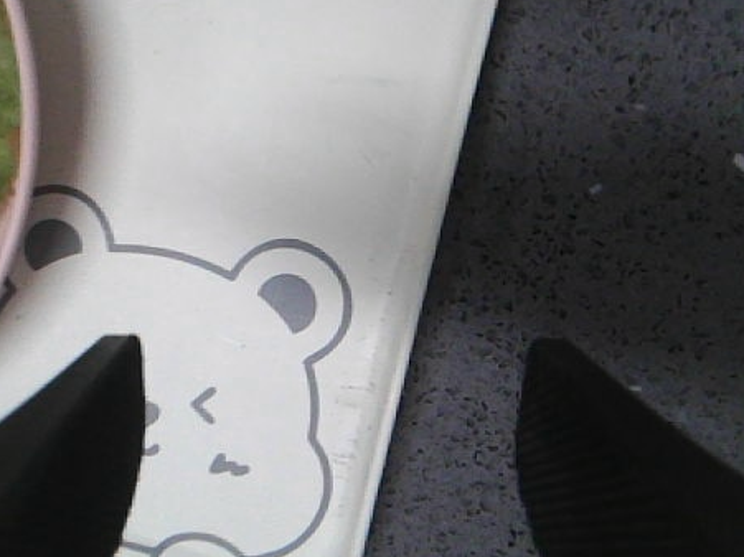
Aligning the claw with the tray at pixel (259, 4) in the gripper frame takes 2.0 cm left and 4.0 cm up.
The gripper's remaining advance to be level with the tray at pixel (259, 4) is 12.6 cm.
